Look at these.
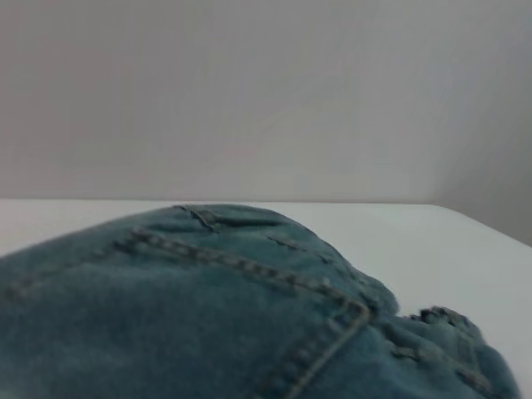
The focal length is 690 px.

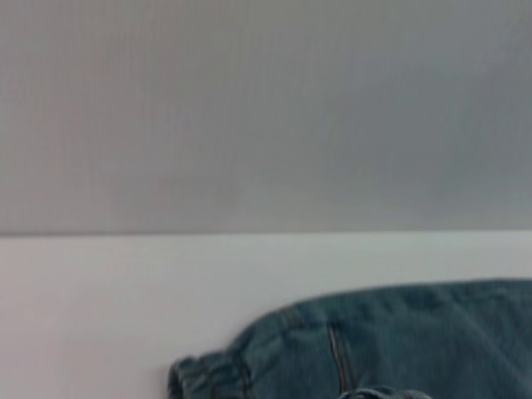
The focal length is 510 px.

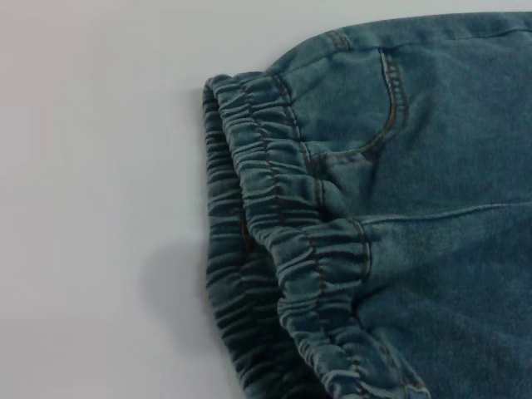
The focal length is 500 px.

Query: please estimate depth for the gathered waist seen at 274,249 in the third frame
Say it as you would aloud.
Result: Twenty-four centimetres.
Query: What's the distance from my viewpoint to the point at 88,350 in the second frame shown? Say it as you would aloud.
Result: Thirty-four centimetres.
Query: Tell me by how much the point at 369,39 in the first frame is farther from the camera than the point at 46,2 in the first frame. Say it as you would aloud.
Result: Seventeen centimetres.
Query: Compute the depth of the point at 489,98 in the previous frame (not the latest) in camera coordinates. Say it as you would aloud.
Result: Forty-one centimetres.
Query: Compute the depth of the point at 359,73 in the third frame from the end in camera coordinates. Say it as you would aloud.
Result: Fifty-eight centimetres.
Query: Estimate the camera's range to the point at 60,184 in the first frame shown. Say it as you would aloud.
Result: Forty-five centimetres.
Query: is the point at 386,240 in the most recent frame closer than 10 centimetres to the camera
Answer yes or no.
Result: No.
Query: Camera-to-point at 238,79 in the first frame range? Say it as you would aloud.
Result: Fifty-one centimetres.
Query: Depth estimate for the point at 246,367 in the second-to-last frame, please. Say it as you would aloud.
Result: Thirty-three centimetres.
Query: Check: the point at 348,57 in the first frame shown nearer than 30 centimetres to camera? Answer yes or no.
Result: No.
